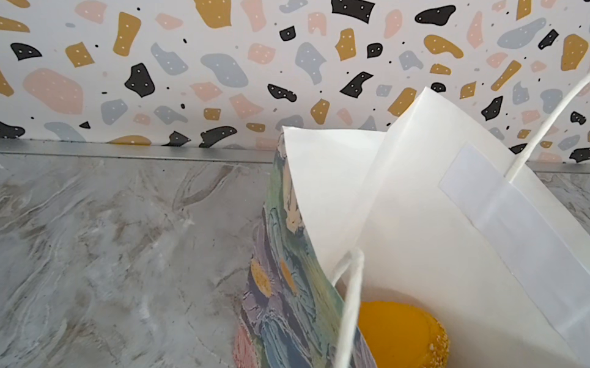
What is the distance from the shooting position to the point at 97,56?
47.3 cm

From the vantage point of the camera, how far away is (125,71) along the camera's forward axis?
49.3cm

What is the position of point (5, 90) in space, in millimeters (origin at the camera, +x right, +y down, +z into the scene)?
(-320, -99, 489)

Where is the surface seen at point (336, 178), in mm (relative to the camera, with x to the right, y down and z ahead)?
(25, -3, 233)

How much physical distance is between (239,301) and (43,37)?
0.33 m

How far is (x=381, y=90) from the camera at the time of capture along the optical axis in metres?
0.56

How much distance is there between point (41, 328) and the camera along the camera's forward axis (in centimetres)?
39.0

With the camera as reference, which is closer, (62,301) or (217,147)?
(62,301)

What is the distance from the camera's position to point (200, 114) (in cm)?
55.0

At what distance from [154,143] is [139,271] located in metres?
0.19

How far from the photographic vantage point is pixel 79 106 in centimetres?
51.7

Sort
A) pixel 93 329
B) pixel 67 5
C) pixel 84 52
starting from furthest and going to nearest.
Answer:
pixel 84 52 → pixel 67 5 → pixel 93 329

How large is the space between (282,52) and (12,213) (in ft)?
1.08

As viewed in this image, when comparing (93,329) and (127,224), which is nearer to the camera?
(93,329)

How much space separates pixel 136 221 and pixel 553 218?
1.344 ft

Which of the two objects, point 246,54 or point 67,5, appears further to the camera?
point 246,54

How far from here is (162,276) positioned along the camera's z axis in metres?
0.44

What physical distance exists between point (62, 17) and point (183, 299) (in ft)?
0.97

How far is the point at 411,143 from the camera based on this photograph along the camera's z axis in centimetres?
24.1

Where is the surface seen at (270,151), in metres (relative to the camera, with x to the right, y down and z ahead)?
(-0.032, -0.043, 0.583)

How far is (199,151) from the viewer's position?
22.31 inches

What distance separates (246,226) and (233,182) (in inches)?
2.54

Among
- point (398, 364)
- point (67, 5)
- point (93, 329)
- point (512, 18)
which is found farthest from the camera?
point (512, 18)
